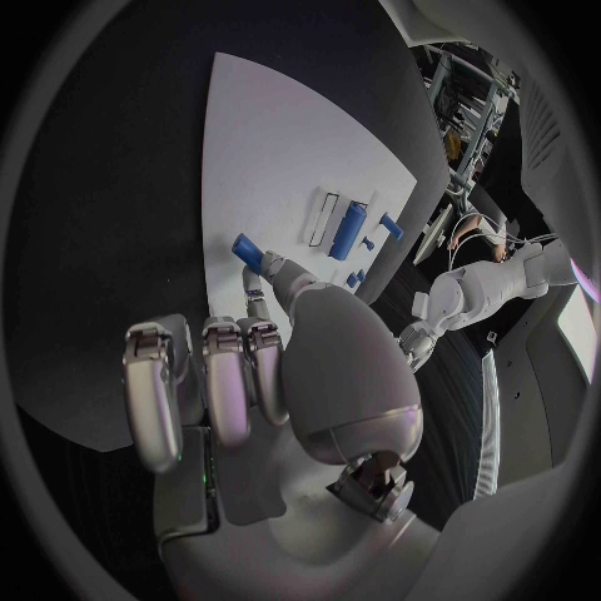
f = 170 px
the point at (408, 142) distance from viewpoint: 7.4 inches
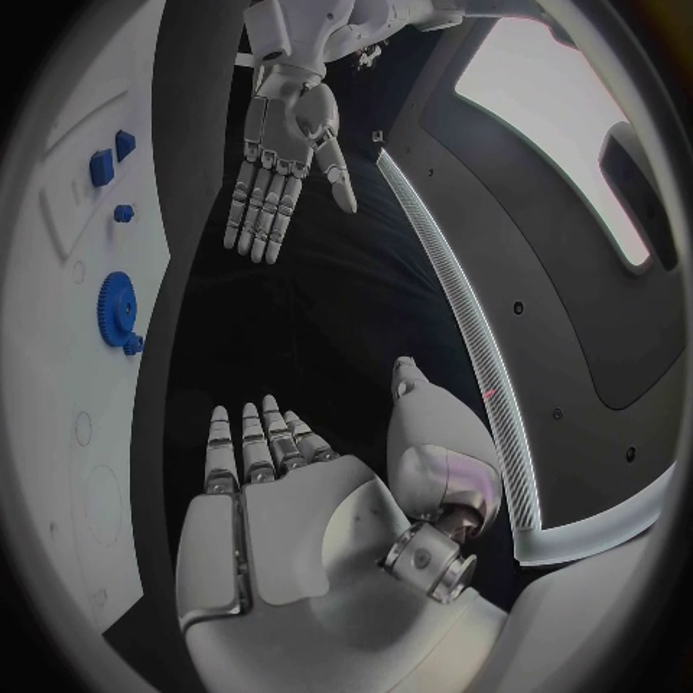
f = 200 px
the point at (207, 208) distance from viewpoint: 16.3 inches
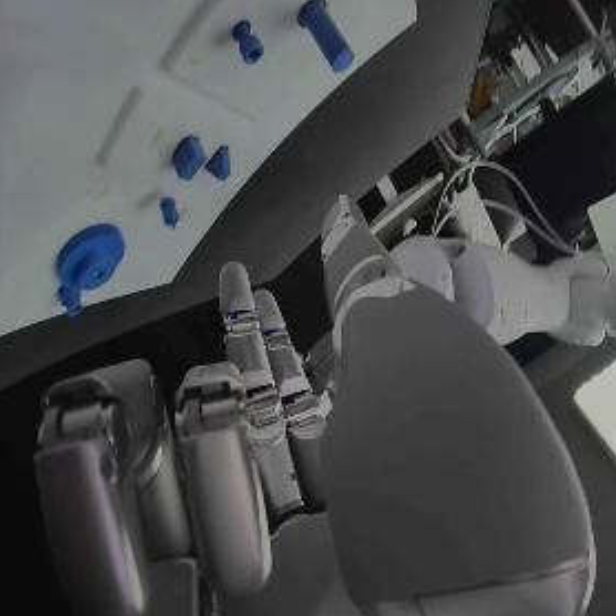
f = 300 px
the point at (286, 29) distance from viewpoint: 6.8 inches
